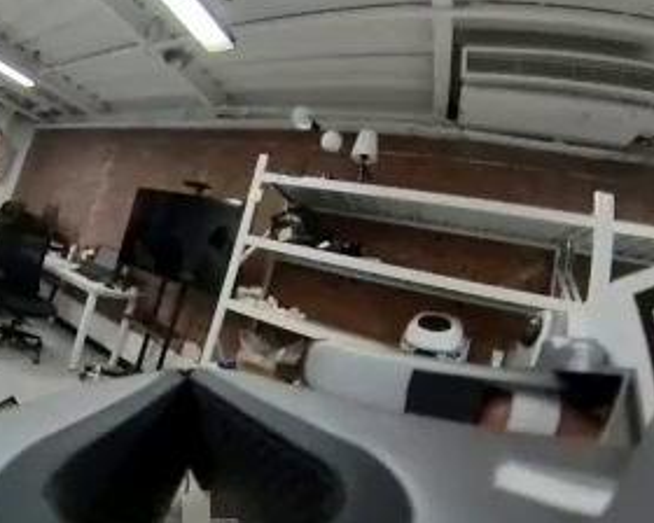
the spot at pixel (311, 332) camera distance - 205 centimeters.
the spot at pixel (297, 201) z distance from camera - 268 centimeters.
the spot at pixel (29, 236) camera distance - 230 centimeters.
larger camera distance the spot at pixel (400, 253) or the spot at pixel (328, 31) - The spot at pixel (400, 253).
the spot at pixel (300, 150) distance from lens - 299 centimeters.
